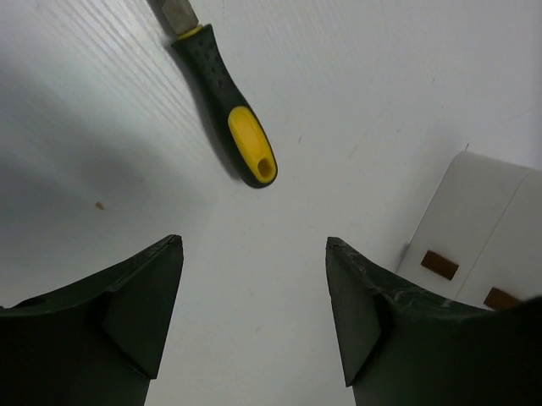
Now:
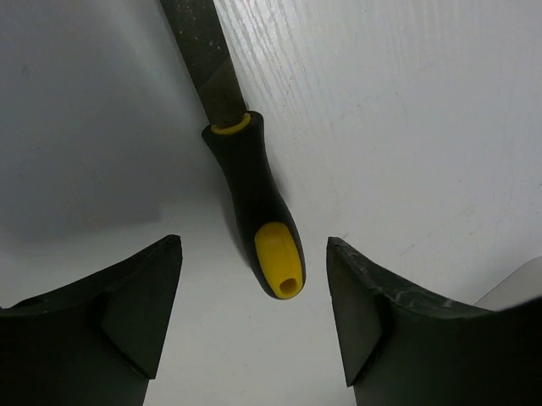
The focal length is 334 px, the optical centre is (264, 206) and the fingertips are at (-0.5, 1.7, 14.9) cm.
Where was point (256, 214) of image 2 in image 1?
[224, 102]
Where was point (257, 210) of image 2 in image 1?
[224, 98]
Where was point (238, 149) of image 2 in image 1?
[199, 48]
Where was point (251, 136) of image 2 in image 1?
[206, 37]
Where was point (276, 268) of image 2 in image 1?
[250, 147]
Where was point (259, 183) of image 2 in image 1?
[220, 76]
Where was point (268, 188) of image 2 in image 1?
[227, 80]
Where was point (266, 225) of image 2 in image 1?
[234, 109]
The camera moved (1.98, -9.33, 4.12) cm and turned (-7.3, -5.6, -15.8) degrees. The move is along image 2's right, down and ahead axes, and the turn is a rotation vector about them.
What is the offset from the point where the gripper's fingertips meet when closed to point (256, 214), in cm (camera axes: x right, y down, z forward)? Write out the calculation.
In image 1: (224, 102)
Lens distortion: small
Corrected for the turn = (224, 102) rotated by (7.3, 5.6, 15.8) degrees = (292, 51)
Shift in y = 51 − 214 = -163 px
Pixels from centre = 51 − 206 = -155 px
Depth = (focal length × move down − pixels from centre × move ahead) / shift = (334 × (-9.33) − (-155) × 4.12) / (-163) = (-3116.22 − (-638.6)) / (-163) = -2477.62 / (-163) = 15.2 cm
Right of the camera = (x − centre x) × depth / focal length = (256 − 264) × 15.2 / 334 = -0.4 cm
Down from the camera = (y − centre y) × depth / focal length = (214 − 206) × 15.2 / 334 = 0.4 cm
From the fingertips = (right, down, depth) − fingertips = (-0.4, 0.4, 15.2) − (-0.5, 1.7, 14.9) = (0.1, -1.3, 0.3) cm
Between the fingers? maybe
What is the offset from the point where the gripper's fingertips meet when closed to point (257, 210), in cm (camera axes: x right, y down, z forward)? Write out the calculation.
In image 1: (224, 98)
Lens distortion: small
Corrected for the turn = (224, 98) rotated by (7.3, 5.6, 15.8) degrees = (294, 47)
Shift in y = 47 − 210 = -163 px
Pixels from centre = 47 − 206 = -159 px
Depth = (focal length × move down − pixels from centre × move ahead) / shift = (334 × (-9.33) − (-159) × 4.12) / (-163) = (-3116.22 − (-655.08)) / (-163) = -2461.14 / (-163) = 15.1 cm
Right of the camera = (x − centre x) × depth / focal length = (257 − 264) × 15.1 / 334 = -0.3 cm
Down from the camera = (y − centre y) × depth / focal length = (210 − 206) × 15.1 / 334 = 0.2 cm
From the fingertips = (right, down, depth) − fingertips = (-0.3, 0.2, 15.1) − (-0.5, 1.7, 14.9) = (0.2, -1.5, 0.2) cm
Between the fingers? maybe
